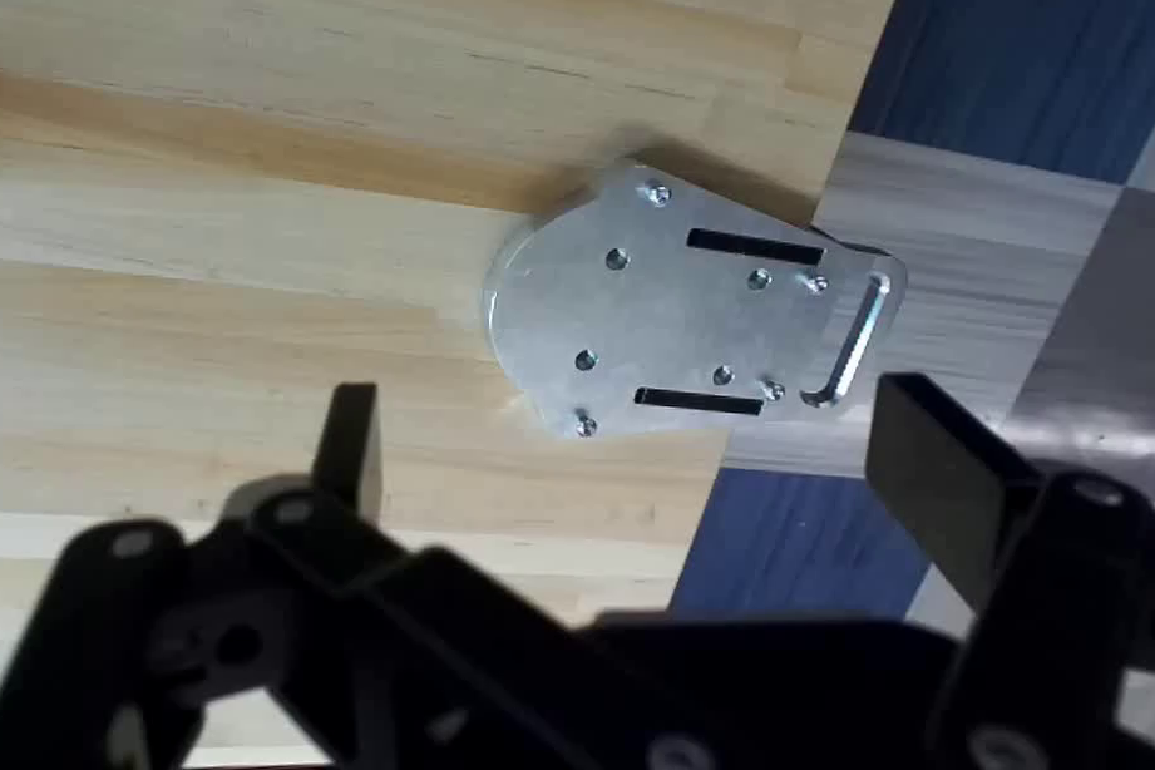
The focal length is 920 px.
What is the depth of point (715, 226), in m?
0.569
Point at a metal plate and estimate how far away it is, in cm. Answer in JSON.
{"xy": [664, 295], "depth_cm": 58.3}
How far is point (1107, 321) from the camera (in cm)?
168.9
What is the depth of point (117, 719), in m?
0.084
